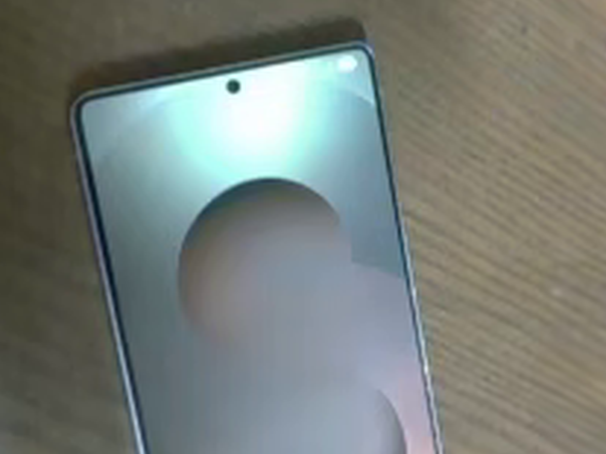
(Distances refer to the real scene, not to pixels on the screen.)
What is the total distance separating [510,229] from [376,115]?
0.201 feet

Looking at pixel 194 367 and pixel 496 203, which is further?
pixel 496 203

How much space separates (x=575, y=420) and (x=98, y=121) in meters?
0.173

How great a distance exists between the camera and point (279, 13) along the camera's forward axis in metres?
0.243

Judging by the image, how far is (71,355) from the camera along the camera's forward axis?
232 millimetres

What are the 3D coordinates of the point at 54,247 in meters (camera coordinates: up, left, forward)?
(-0.004, 0.058, 0.227)

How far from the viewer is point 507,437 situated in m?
0.286

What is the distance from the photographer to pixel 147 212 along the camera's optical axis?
8.90 inches

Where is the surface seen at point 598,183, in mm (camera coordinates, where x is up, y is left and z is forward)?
(14, -92, 290)

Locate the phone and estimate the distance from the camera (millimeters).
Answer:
(279, 358), 246 millimeters

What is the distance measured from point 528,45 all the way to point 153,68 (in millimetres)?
113

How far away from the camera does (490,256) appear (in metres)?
0.277

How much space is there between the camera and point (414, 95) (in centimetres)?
26.1

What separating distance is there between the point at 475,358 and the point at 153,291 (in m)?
0.101

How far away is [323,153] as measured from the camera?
24.0 centimetres

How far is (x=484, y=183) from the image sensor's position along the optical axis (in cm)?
27.4
